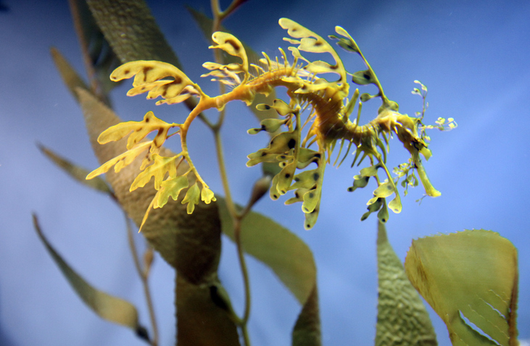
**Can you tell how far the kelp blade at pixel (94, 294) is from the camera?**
About 11.1 inches

